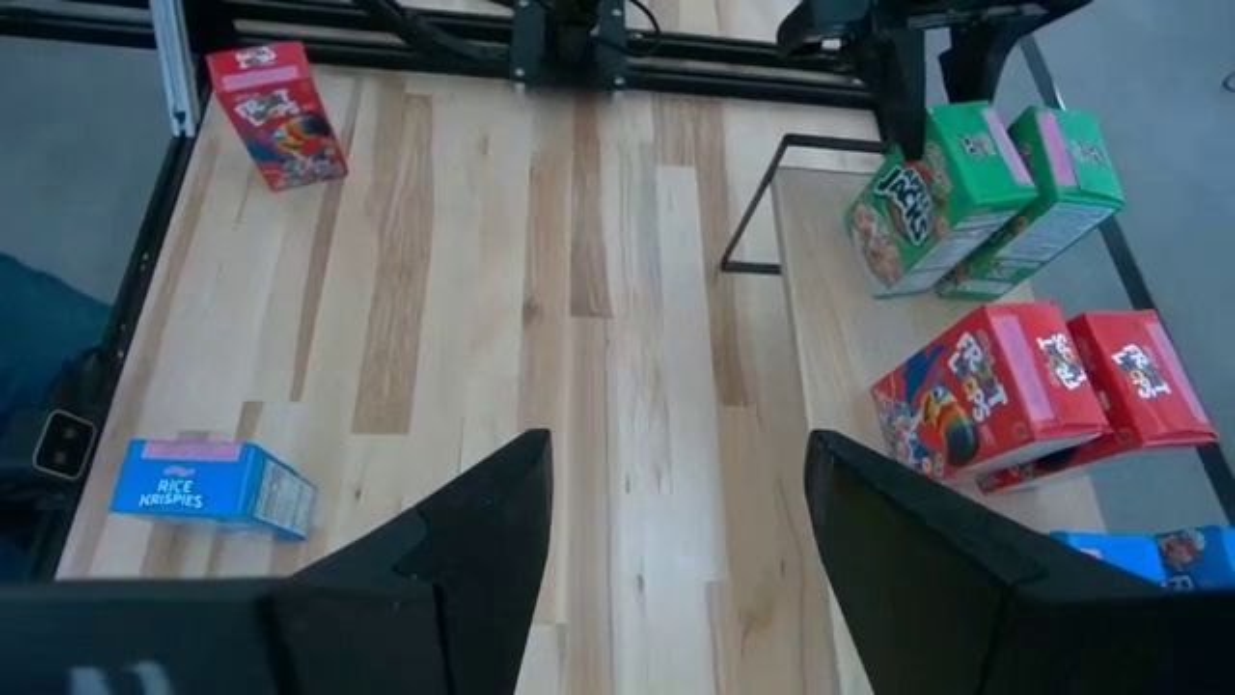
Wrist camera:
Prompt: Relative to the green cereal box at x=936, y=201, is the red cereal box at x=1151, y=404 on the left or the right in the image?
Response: right

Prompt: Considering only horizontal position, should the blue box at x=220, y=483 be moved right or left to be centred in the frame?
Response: right

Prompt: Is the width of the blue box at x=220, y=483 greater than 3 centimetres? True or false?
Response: True

